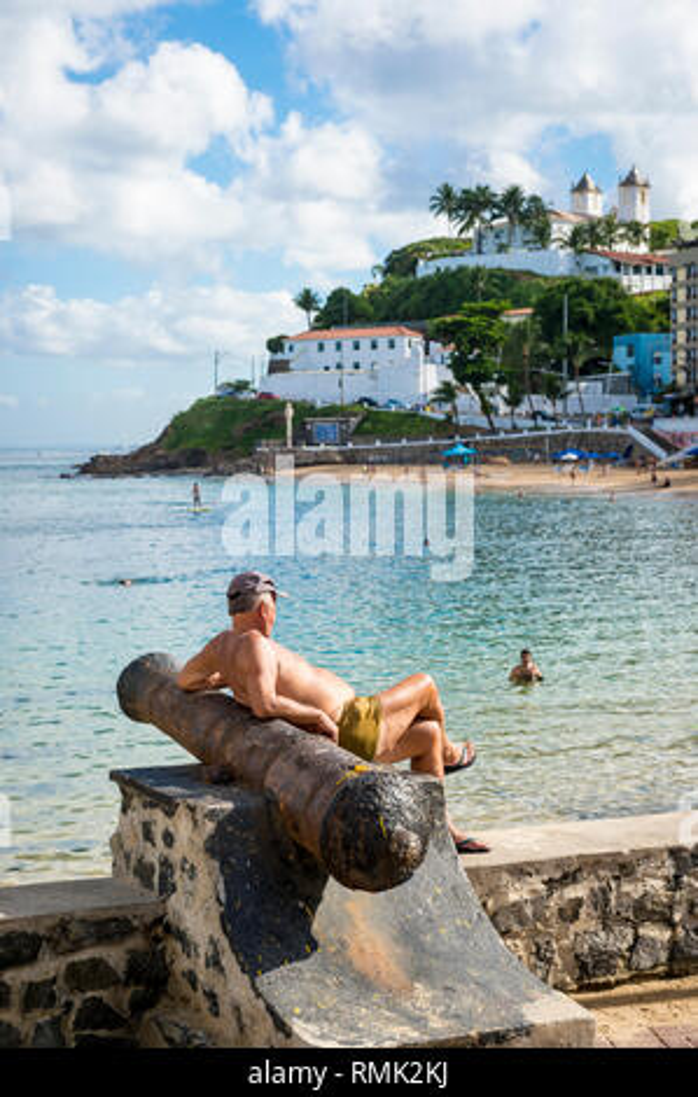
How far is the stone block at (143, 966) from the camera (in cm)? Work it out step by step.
Edge pixels: (125, 970), (166, 970)
Actual span ≈ 15.2 cm
Span in pixels = 166 - 125 = 41 px
Focal length ≈ 1210 px
Distance from the camera = focal length · actual span / span in pixels = 1210 · 15.2 / 41 = 448.6 cm
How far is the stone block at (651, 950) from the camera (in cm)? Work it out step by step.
Edge pixels: (647, 924), (647, 971)
Actual span ≈ 20.9 cm
Span in pixels = 971 - 924 = 47 px
Distance from the camera = focal length · actual span / span in pixels = 1210 · 20.9 / 47 = 538.1 cm
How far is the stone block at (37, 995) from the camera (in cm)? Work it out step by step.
Edge pixels: (45, 978), (45, 1010)
Actual span ≈ 11.1 cm
Span in pixels = 1010 - 978 = 32 px
Distance from the camera = focal length · actual span / span in pixels = 1210 · 11.1 / 32 = 419.7 cm
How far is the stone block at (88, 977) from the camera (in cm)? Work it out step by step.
Edge pixels: (63, 980), (118, 973)
Actual span ≈ 19.9 cm
Span in pixels = √((118 - 63)² + (980 - 973)²) = 55 px
Distance from the camera = focal length · actual span / span in pixels = 1210 · 19.9 / 55 = 437.8 cm
